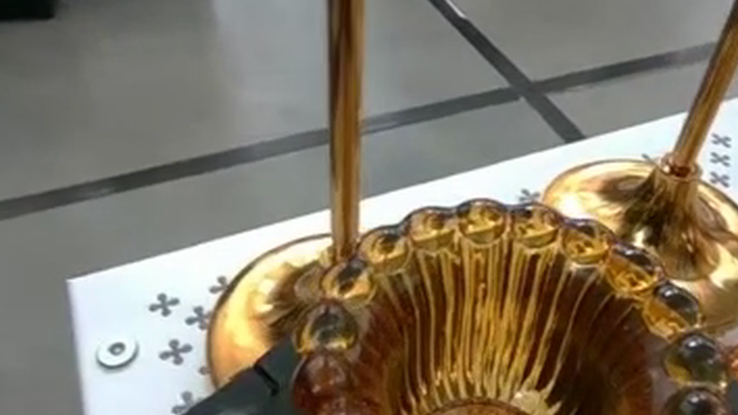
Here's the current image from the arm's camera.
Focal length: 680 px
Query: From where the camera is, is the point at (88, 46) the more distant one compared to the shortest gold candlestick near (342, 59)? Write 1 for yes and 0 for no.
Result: 1
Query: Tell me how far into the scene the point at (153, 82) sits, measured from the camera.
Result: 2.0 m
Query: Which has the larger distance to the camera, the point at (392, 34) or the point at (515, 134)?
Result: the point at (392, 34)
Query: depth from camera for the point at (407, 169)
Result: 1.7 m
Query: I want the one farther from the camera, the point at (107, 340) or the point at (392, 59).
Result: the point at (392, 59)
